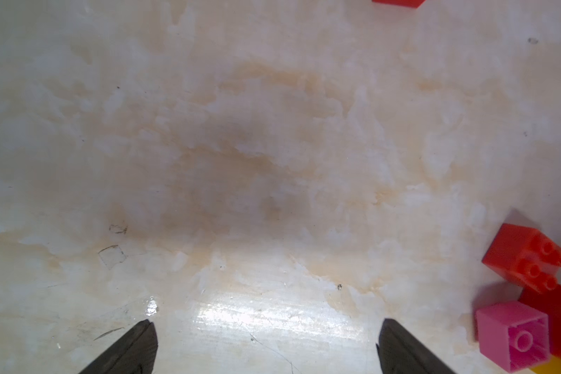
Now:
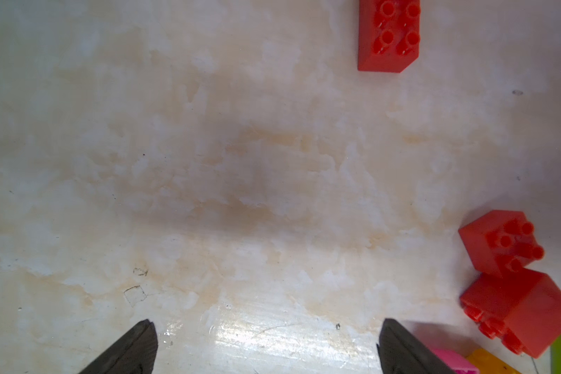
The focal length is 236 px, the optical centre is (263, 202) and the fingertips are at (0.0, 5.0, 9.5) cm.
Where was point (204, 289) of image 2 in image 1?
[195, 249]
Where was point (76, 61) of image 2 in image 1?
out of view
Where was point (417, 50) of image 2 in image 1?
out of view
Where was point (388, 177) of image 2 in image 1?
[398, 127]
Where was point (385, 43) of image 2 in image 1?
out of view
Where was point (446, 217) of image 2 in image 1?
[454, 172]
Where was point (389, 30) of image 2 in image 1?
out of view
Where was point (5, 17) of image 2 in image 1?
out of view
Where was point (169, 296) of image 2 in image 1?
[153, 256]
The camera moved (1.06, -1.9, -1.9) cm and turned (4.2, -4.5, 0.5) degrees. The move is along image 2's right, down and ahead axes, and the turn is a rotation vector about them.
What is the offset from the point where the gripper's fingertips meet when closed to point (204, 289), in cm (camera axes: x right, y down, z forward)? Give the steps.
Same point in image 1: (195, 249)
Lens distortion: small, but non-square pixels can throw off triangulation
Estimated depth ≈ 16.4 cm
Right of the camera ≈ -4.1 cm
Down from the camera ≈ 5.7 cm
Offset = (right, down, depth) - fingertips = (-4.1, 5.7, 16.4) - (0.0, 5.0, 9.5) = (-4.1, 0.7, 6.9) cm
Would the fingertips close on that exact spot? no
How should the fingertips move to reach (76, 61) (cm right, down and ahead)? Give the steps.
Same point in image 1: out of view, so can't triangulate
Estimated depth ≈ 15.8 cm
Right of the camera ≈ -12.6 cm
Down from the camera ≈ -8.8 cm
Offset = (right, down, depth) - fingertips = (-12.6, -8.8, 15.8) - (0.0, 5.0, 9.5) = (-12.6, -13.8, 6.3) cm
Would the fingertips close on that exact spot? no
